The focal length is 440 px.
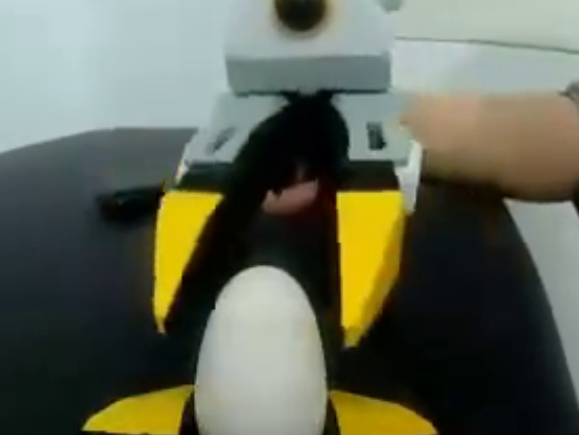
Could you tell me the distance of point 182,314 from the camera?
0.390 ft

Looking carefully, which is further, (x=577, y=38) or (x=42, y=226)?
(x=577, y=38)

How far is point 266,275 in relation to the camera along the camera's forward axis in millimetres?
105

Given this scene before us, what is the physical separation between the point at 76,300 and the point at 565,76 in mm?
751

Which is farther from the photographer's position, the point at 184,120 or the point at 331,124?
the point at 184,120

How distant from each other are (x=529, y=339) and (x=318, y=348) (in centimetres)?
10.7

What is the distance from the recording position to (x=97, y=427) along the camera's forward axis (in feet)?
0.265

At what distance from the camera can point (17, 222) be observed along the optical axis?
29.1 centimetres

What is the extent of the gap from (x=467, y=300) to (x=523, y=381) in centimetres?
6.0

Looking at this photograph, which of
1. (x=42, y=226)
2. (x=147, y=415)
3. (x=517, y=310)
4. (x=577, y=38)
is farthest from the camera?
(x=577, y=38)

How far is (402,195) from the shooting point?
145 mm

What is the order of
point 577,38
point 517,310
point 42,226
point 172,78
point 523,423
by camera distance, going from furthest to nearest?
point 172,78 > point 577,38 > point 42,226 > point 517,310 > point 523,423

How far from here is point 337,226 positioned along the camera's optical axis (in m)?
0.130

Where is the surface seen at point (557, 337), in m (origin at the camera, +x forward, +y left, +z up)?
(0.154, -0.111, -0.051)

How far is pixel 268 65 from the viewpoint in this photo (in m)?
0.195

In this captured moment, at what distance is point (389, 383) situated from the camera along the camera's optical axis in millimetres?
139

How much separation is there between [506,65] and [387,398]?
666 millimetres

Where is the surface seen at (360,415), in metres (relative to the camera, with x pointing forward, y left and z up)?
(0.093, -0.017, -0.045)

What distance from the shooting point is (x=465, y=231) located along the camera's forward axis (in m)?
0.271

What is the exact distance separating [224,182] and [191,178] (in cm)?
1.3

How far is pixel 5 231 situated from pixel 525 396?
32.6 cm

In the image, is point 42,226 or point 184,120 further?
point 184,120

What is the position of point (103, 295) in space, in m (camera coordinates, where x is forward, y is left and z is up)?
(0.195, 0.088, -0.038)
